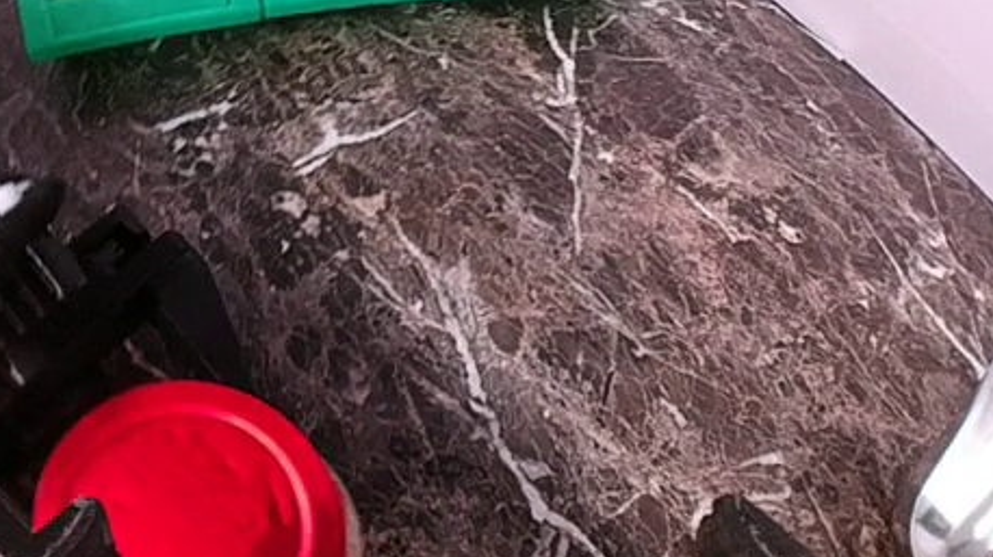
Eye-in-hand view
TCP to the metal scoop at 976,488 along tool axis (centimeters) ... 9
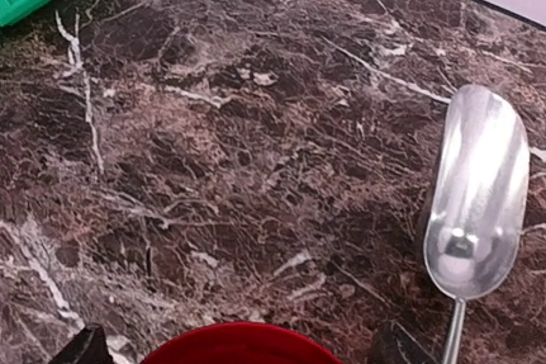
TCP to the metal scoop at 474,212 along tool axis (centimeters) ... 10
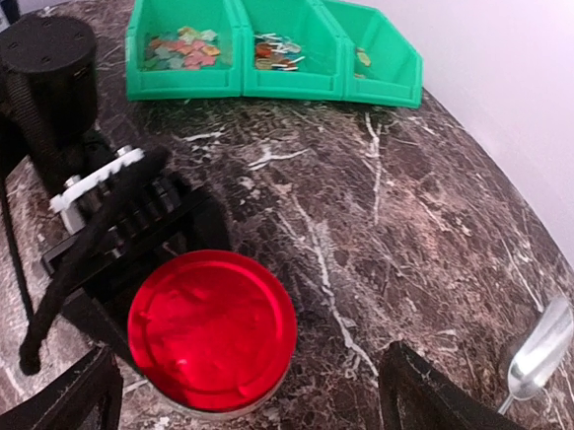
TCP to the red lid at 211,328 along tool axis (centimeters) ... 2
